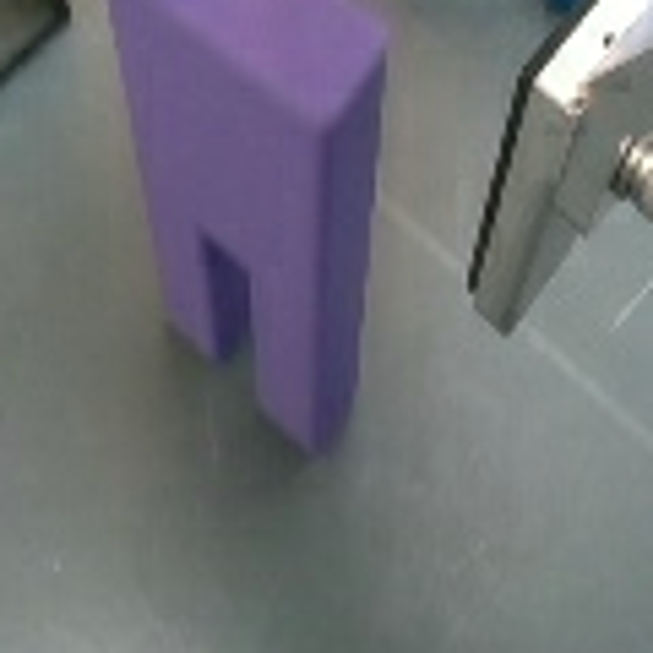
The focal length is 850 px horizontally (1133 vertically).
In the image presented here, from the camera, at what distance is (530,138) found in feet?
0.379

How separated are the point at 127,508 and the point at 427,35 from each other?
0.149 meters

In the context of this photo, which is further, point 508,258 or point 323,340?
point 323,340

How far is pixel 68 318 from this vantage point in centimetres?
23.4

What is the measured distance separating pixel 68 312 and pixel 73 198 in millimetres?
30

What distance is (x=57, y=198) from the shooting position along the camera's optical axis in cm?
24.8

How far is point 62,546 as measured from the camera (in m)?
0.210

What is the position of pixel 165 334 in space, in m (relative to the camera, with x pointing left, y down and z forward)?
(0.044, 0.002, 0.233)

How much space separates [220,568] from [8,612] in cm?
5.1

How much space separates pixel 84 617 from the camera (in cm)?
20.4

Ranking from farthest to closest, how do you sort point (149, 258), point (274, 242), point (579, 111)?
point (149, 258)
point (274, 242)
point (579, 111)

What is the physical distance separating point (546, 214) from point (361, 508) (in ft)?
0.356

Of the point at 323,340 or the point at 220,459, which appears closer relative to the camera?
the point at 323,340

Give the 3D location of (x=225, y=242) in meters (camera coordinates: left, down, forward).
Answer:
(0.022, -0.014, 0.182)

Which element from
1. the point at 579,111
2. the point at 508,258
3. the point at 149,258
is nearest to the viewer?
the point at 579,111

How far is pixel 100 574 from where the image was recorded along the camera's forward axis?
0.208 metres

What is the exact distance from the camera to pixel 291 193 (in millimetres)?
152

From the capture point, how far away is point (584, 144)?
0.362 feet

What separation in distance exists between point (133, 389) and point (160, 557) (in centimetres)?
3.6

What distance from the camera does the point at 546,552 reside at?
0.215 metres

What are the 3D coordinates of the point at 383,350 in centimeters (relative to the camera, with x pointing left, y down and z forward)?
(-1.5, 0.5, 23.3)

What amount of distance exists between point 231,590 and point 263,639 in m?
0.012

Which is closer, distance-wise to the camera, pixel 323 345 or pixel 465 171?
pixel 323 345
